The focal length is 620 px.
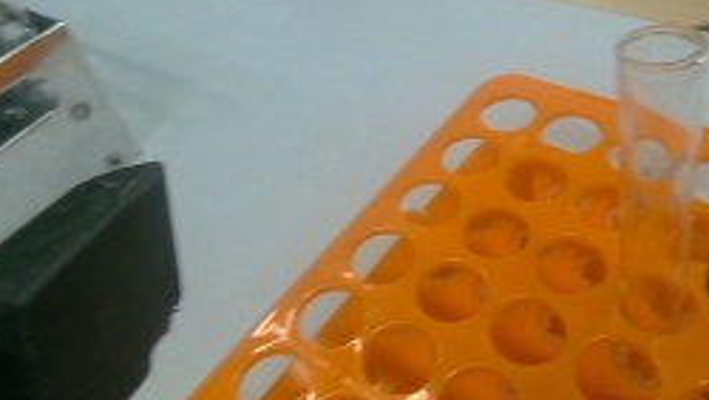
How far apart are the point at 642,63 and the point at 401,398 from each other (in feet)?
0.29

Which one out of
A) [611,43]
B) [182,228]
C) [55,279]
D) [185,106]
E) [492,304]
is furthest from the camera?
[185,106]

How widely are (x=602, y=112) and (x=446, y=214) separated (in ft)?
0.20

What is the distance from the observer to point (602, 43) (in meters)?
0.29

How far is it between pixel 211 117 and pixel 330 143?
7.1cm

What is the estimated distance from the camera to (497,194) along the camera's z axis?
17.7 cm

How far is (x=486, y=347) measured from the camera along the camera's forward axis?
14.6 cm

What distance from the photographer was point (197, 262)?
0.25 meters

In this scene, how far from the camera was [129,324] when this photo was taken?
87mm

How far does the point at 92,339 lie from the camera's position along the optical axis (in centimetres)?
7.9

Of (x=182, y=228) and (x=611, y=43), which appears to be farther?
(x=611, y=43)

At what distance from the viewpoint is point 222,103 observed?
12.76 inches

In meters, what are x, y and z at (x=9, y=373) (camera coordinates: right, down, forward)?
(-0.037, 0.019, 0.069)

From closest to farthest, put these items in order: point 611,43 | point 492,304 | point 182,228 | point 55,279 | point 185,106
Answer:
point 55,279
point 492,304
point 182,228
point 611,43
point 185,106

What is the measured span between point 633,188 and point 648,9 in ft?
0.86

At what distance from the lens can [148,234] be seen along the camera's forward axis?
0.09 meters

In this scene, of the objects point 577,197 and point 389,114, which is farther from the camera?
point 389,114

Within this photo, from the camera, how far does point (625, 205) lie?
0.13m

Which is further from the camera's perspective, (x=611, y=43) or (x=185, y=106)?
(x=185, y=106)

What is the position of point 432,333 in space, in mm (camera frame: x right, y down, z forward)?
(20, 33, 152)

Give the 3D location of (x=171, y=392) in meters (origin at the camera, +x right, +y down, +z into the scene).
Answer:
(-0.062, 0.066, 0.216)

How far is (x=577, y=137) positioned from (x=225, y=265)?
0.466 ft

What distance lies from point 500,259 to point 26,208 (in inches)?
8.32
